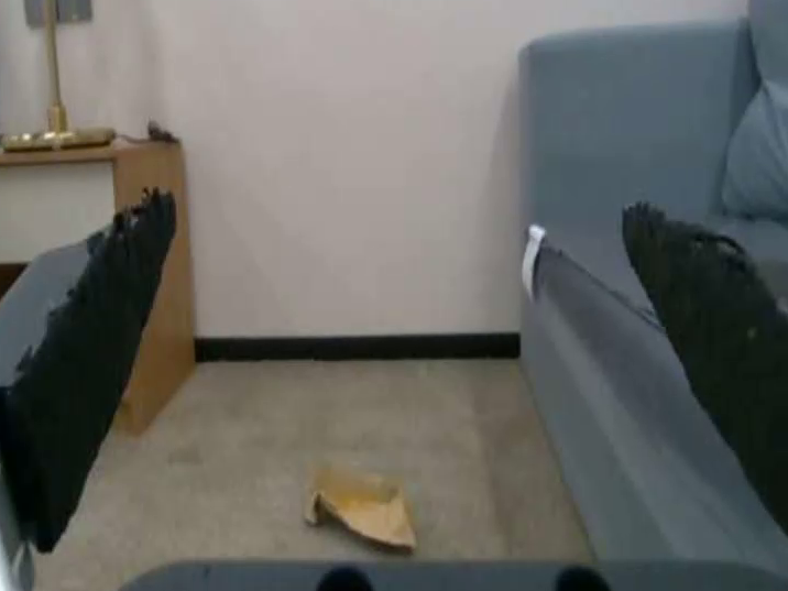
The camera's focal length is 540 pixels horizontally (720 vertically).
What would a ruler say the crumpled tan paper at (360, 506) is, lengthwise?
16.2 centimeters.
